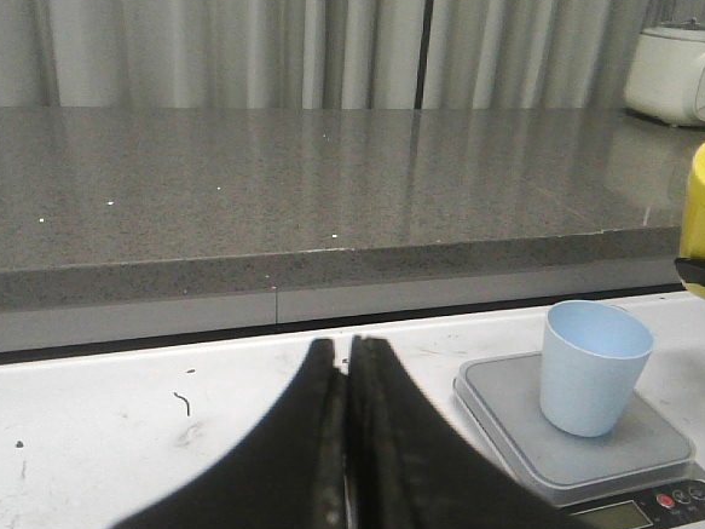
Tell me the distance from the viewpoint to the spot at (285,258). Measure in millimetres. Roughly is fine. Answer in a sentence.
The depth at the spot at (285,258) is 589 mm.
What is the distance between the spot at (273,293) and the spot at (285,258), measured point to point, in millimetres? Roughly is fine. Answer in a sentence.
The straight-line distance between the spot at (273,293) and the spot at (285,258) is 44 mm.
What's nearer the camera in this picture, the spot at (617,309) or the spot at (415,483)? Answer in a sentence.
Of the spot at (617,309) and the spot at (415,483), the lower depth value goes to the spot at (415,483).
